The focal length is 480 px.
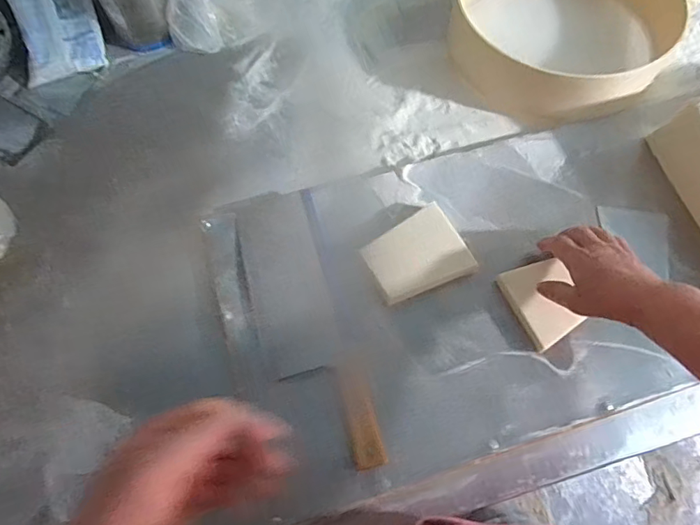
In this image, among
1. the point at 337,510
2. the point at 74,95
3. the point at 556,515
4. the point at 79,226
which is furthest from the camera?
the point at 556,515

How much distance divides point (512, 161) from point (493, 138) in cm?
5.1

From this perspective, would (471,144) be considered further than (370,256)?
Yes

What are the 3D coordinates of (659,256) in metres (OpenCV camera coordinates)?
(0.378, -0.008, 0.595)

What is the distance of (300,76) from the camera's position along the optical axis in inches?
27.37

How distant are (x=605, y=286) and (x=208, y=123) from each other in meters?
0.520

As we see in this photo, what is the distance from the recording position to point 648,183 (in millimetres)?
636

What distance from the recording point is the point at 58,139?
2.095 ft

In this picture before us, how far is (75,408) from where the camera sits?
1.415 feet

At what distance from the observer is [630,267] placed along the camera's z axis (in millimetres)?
463

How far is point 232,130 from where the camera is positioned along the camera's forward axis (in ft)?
2.137

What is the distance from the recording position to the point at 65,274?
1.915 feet

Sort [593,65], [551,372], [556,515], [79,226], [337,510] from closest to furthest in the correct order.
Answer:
[337,510]
[551,372]
[79,226]
[593,65]
[556,515]

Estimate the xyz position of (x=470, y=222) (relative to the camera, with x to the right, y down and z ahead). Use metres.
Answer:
(0.148, -0.049, 0.597)

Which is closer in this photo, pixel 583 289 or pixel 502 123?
pixel 583 289

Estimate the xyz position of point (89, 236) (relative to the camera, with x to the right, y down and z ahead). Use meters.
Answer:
(-0.325, -0.032, 0.602)

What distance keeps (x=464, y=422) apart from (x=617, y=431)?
0.181m

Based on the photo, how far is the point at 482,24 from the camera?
79.1 centimetres

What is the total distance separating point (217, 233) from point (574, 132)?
47.8cm

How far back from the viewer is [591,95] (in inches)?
24.05

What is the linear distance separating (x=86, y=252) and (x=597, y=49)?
0.793 metres

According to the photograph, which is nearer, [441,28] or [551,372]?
[551,372]

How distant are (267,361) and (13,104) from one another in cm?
51.3
